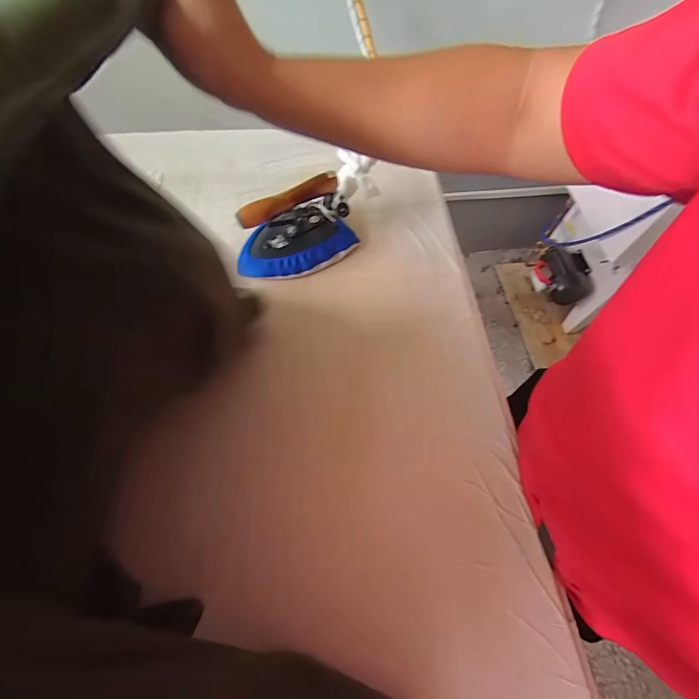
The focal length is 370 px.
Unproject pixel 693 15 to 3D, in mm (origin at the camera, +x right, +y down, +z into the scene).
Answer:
(195, -189, 209)

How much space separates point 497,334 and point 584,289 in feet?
1.226

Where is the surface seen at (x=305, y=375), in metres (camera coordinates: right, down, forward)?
(-0.068, 0.041, 0.571)

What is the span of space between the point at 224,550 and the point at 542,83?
0.572 m

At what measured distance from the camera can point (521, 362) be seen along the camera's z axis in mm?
1603

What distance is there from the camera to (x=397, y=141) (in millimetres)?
319

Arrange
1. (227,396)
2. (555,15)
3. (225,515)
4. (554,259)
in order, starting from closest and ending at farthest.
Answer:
(225,515) < (227,396) < (555,15) < (554,259)

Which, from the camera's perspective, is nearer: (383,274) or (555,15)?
(383,274)

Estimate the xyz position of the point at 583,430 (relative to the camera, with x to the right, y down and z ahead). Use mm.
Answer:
(200, 70, 316)

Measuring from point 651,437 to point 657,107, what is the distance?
0.647 ft

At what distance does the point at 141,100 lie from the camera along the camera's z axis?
2.325 ft

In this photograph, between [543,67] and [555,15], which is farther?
[555,15]

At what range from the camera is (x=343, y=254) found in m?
0.639

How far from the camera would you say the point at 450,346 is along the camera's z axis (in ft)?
1.936

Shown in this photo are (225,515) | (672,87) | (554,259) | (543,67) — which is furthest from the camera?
(554,259)

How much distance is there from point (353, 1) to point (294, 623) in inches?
43.90

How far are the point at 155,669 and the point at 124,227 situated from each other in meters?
0.366

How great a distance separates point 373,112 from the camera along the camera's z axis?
0.300m

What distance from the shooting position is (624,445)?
0.261m

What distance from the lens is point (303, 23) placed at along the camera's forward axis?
1.077 metres

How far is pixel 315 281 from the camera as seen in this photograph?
0.616m

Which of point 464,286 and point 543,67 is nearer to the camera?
point 543,67

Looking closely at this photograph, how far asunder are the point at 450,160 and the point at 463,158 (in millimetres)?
11
